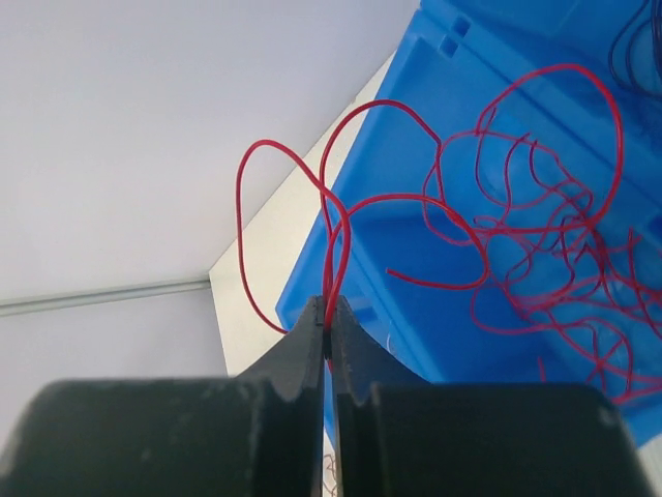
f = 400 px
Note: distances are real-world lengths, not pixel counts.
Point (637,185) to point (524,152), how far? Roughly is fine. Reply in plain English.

Point (637,185) and point (524,152) are 16 centimetres apart.

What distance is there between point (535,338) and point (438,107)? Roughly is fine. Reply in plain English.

The 3D distance between point (535,338) and point (438,107) comes to 18 centimetres.

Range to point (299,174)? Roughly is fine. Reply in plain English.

Seen from the camera, point (299,174) lies at a depth of 59 centimetres.

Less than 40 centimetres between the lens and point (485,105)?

yes

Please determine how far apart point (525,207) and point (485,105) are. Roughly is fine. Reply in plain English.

From point (525,207) to point (485,105) it is 8 centimetres.

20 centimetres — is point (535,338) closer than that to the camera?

no

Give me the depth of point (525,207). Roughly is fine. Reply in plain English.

The camera depth at point (525,207) is 30 centimetres.

